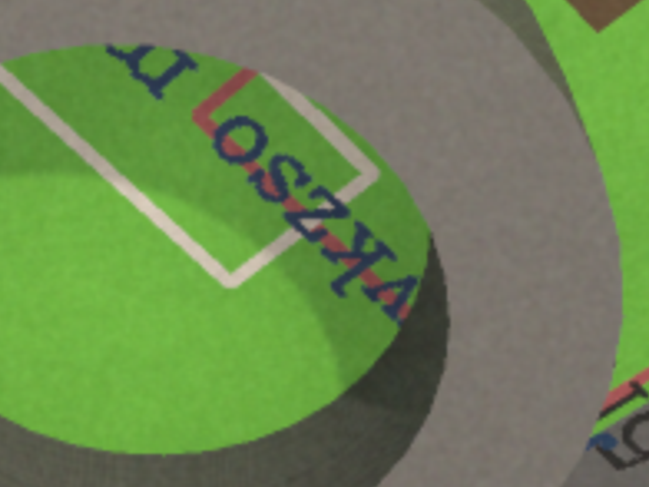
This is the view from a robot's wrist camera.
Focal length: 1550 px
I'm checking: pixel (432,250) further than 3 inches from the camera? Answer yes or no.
yes
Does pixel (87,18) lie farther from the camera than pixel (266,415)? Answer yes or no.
no
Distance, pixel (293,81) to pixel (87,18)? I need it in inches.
1
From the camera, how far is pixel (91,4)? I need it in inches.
6
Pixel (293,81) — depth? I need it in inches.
7
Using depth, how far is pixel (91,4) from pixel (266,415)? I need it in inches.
3
